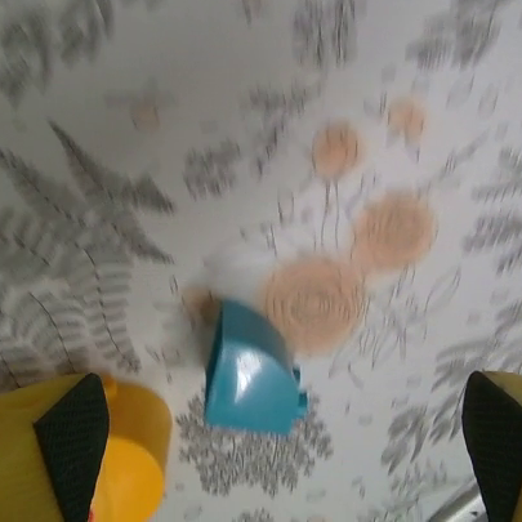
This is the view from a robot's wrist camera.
If the robot turns its camera a little to the left, does the orange brick seen at column 135, row 451 move toward the middle of the view?
yes
To move the teal brick seen at column 248, row 371 onto the spot of the orange brick seen at column 135, row 451 by the shortest path, which way does it go in the image, right or left?
left
A scan reads the image's pixels row by row starting from the top. Which does it reach first, the teal brick seen at column 248, row 371 or the orange brick seen at column 135, row 451?
the teal brick
